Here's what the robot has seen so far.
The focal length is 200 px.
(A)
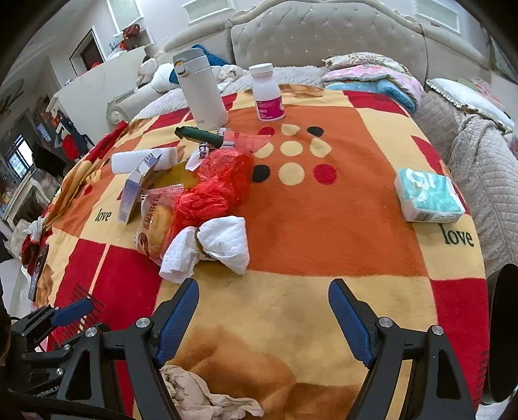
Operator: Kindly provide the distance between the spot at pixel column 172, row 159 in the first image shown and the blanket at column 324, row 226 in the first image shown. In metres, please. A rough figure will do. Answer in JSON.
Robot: {"estimate_m": 0.20}
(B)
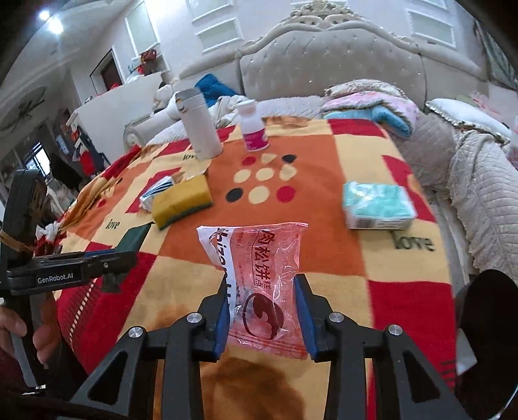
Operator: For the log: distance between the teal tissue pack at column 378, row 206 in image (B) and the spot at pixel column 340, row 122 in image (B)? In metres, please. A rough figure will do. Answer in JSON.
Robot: {"estimate_m": 0.36}
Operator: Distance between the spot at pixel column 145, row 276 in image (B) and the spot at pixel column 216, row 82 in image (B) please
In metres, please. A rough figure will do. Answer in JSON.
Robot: {"estimate_m": 1.84}
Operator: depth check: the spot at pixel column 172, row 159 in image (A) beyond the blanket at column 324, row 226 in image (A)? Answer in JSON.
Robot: {"estimate": true}
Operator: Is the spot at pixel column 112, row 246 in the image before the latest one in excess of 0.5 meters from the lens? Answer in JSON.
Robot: {"estimate": false}
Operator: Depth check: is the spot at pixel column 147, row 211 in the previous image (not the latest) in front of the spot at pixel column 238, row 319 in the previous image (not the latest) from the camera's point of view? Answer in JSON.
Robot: {"estimate": false}
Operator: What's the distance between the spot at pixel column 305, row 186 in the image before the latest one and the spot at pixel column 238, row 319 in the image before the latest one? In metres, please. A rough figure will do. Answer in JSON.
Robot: {"estimate_m": 0.15}
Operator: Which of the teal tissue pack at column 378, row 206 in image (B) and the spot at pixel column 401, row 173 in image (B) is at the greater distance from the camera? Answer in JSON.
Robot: {"estimate": "spot at pixel column 401, row 173 in image (B)"}
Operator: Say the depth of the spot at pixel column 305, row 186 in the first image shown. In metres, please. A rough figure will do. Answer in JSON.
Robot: {"estimate_m": 0.21}
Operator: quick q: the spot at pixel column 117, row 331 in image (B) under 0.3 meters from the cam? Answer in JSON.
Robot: {"estimate": true}
